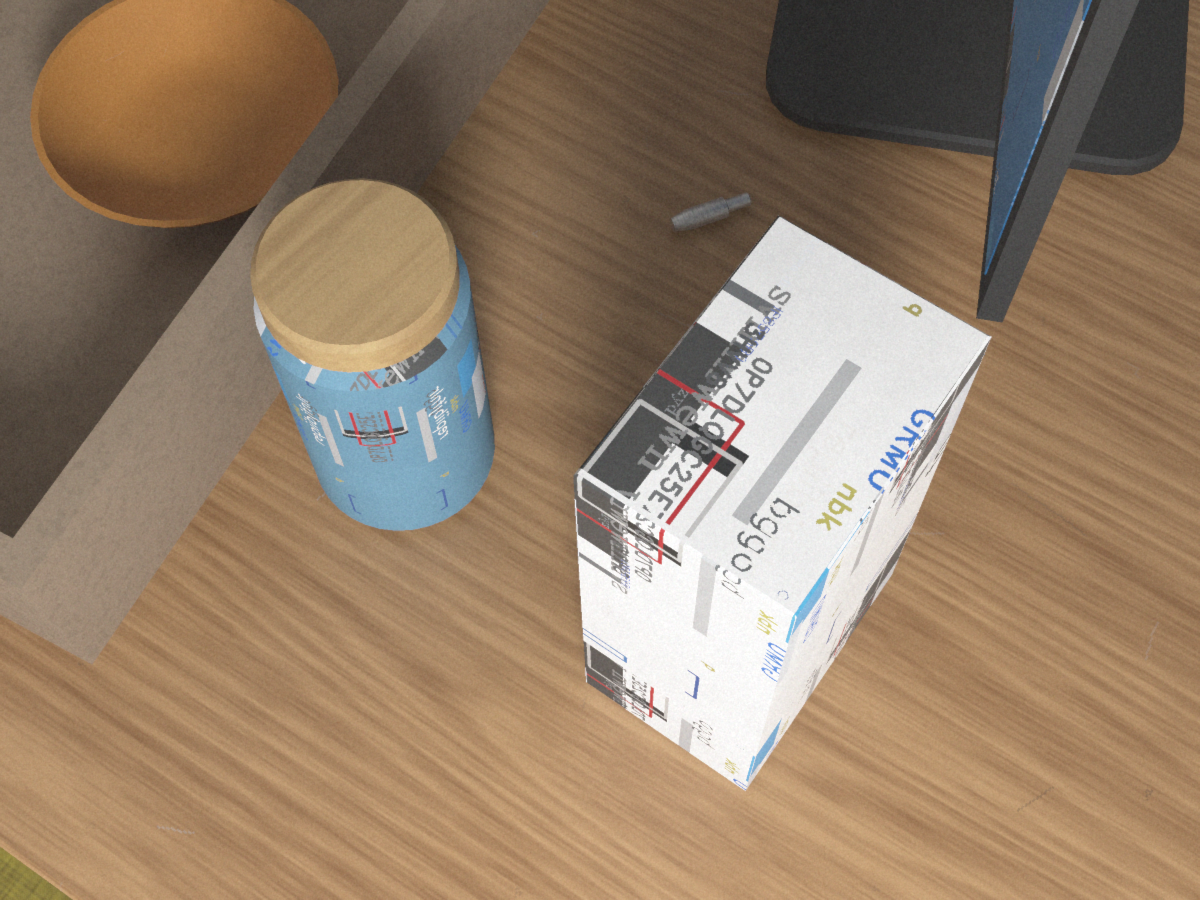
measured distance the plug located at column 708, row 212 to the bowl located at column 180, row 106	0.22 m
the jar located at column 376, row 350 camera range	0.47 m
the bowl located at column 180, row 106 depth	0.67 m
the plug located at column 708, row 212 vs the spot at column 858, row 333 farther	the plug located at column 708, row 212
estimated depth of the box located at column 763, row 493	0.41 m
camera depth of the spot at column 519, row 117	0.67 m
depth reading for the spot at column 432, row 303	0.48 m
closest between the spot at column 1052, row 441 and the spot at column 922, row 388	the spot at column 922, row 388
